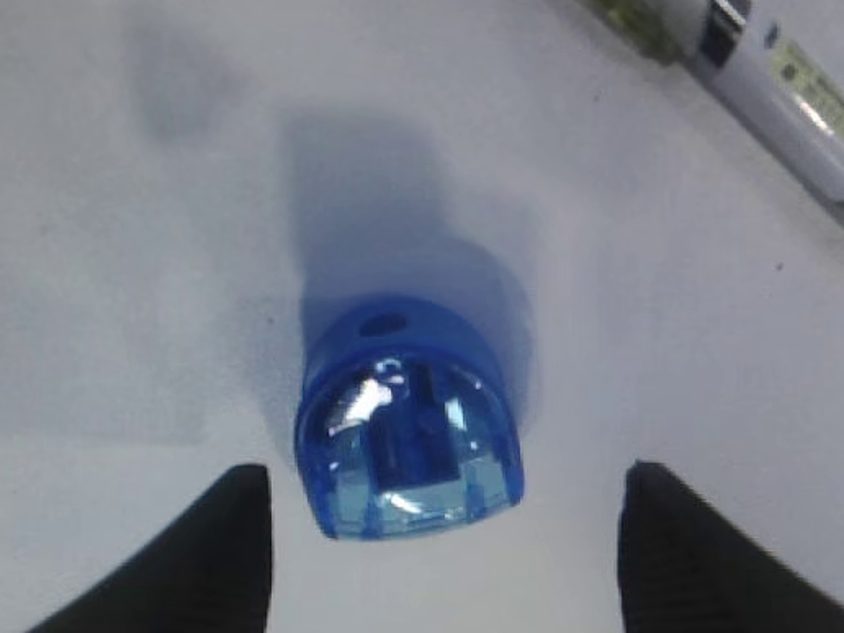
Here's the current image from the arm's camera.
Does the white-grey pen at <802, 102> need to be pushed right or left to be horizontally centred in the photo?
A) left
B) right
A
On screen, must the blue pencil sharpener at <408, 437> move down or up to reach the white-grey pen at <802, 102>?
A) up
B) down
A
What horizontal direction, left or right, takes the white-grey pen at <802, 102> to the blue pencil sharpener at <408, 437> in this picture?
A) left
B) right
A
